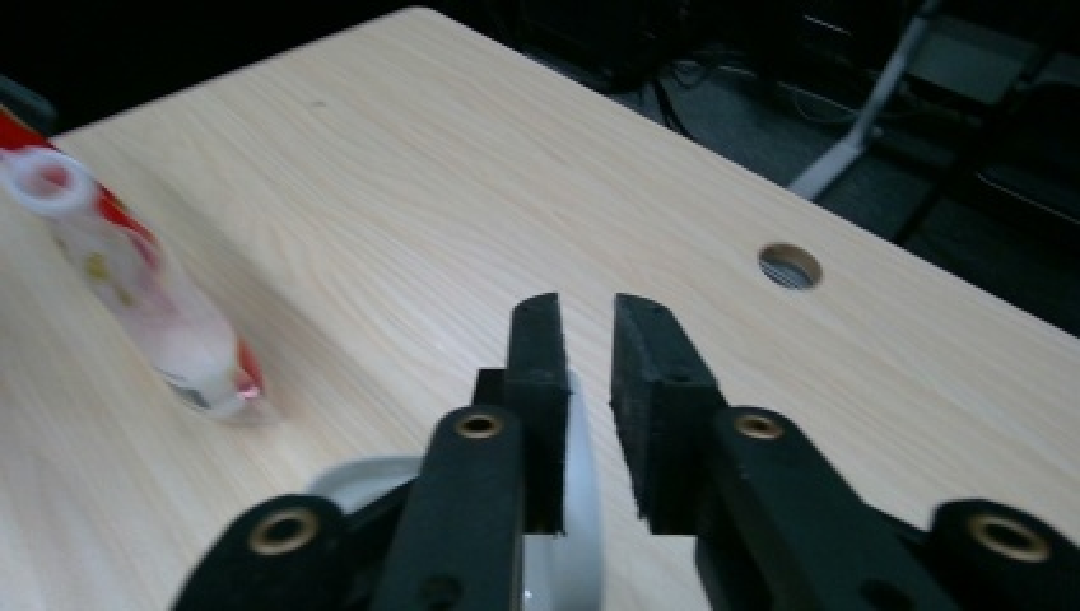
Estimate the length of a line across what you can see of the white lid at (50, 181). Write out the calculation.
Actual span ≈ 2.1 cm
Edges: (50, 151), (50, 215)
Span in the image = 215 - 151 = 64 px
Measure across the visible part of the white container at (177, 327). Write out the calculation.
Actual span ≈ 3.1 cm
Edges: (108, 308), (169, 258)
Span in the image = √((169 - 108)² + (308 - 258)²) = 79 px
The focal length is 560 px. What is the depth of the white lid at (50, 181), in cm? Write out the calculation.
Distance = focal length · actual span / span in the image = 560 · 2.1 / 64 = 18.4 cm
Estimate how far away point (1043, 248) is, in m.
1.402
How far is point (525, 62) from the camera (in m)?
0.601
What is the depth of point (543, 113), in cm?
54.2
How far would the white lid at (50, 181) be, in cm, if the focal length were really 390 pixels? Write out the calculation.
Distance = focal length · actual span / span in the image = 390 · 2.1 / 64 = 12.8 cm
